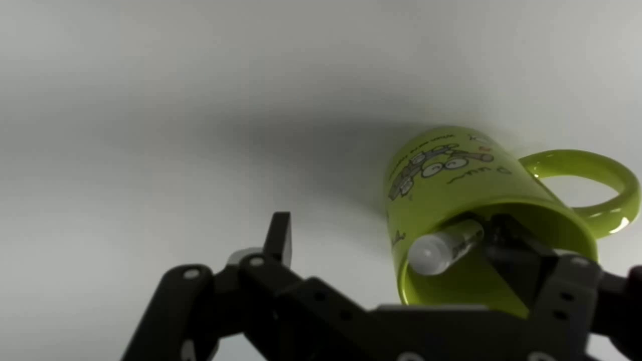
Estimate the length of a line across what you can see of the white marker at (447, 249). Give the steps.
Physical size ≈ 1.4 cm
Endpoints: (440, 230), (452, 263)
Apparent size = √((452 - 440)² + (263 - 230)²) = 35 px
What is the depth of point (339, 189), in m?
0.250
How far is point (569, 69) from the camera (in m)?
0.207
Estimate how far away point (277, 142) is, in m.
0.238
